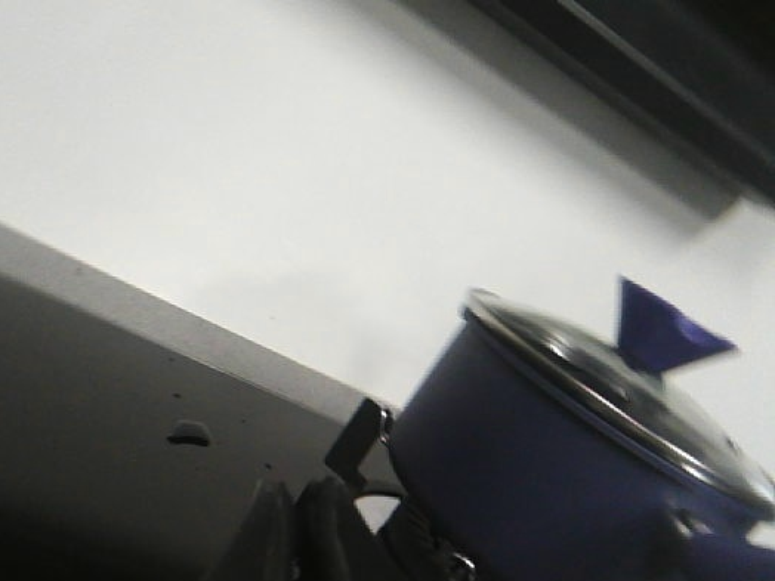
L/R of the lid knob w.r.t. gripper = right
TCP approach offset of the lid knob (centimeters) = 20.1
